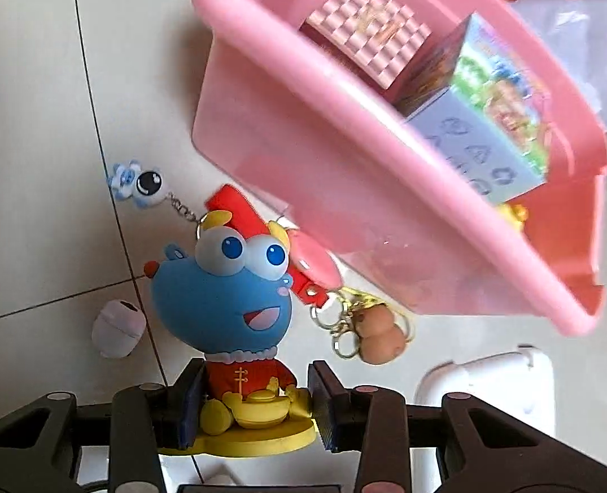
depth check: pixel (190, 268) beyond pixel (76, 70)? Reply YES or NO.

NO

Which is the more faraway one, pixel (296, 81) or pixel (217, 291)?

pixel (296, 81)

Please tell me the depth of pixel (379, 130) as seen from the camera. [centimetres] Just the number.

15.4

Which is nearest the camera out of pixel (513, 249) and pixel (340, 76)?

pixel (340, 76)

how far apart pixel (340, 76) and pixel (217, 291)
[centimetres] Just the number.

9.1

How far do you reckon pixel (513, 249) is from pixel (296, 81), in centimetres? Just the number.

11.7

